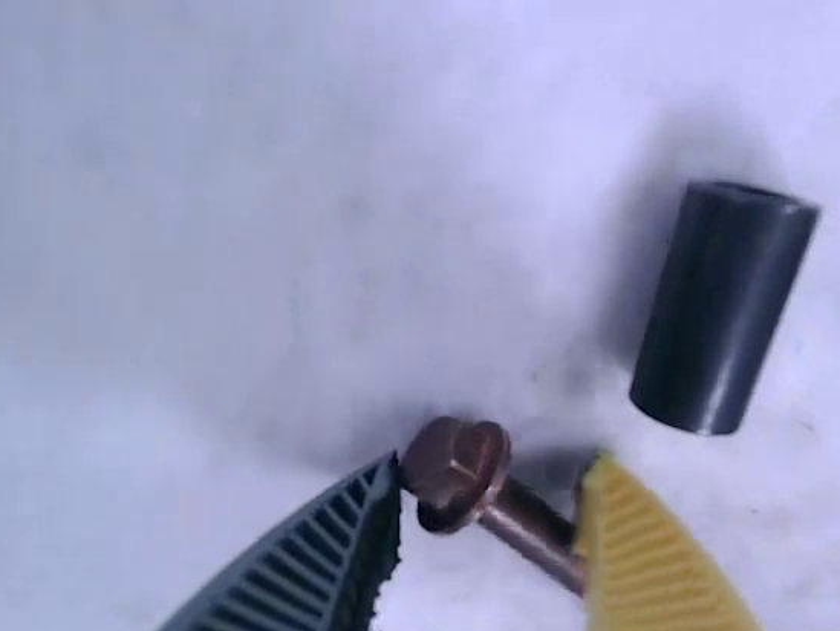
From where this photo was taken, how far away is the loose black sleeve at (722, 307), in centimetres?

10

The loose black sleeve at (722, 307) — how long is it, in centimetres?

4

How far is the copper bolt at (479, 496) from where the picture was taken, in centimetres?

11

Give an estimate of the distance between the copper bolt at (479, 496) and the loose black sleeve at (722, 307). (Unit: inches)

2

